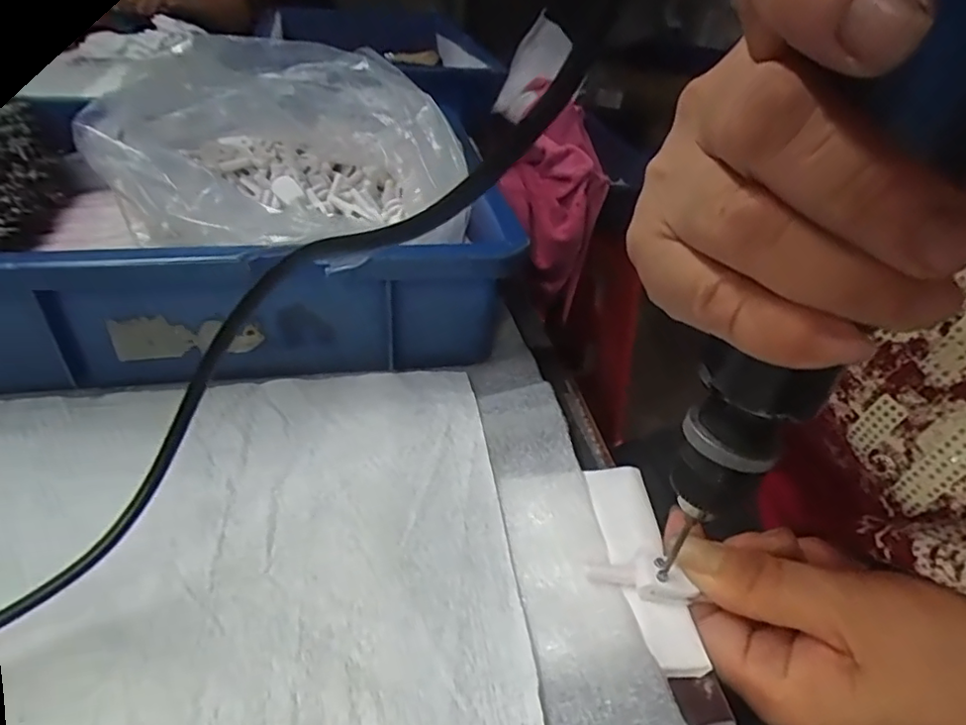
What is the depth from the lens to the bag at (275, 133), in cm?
33.7
